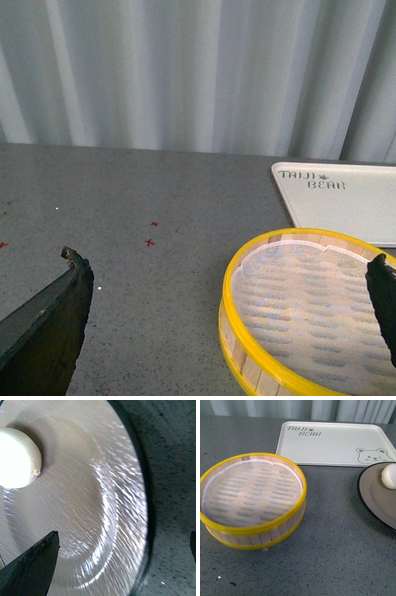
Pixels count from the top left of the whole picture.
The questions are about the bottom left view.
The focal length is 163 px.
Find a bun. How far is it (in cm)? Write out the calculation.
Pixel: (9, 456)
Edges: (9, 428), (9, 488)
Span in the image = 488 - 428 = 60 px
True span ≈ 5.8 cm
Depth = focal length * true span / span in the image = 163 * 5.8 / 60 = 15.8 cm
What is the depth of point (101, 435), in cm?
10.8
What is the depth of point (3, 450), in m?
0.147
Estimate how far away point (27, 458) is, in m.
0.152
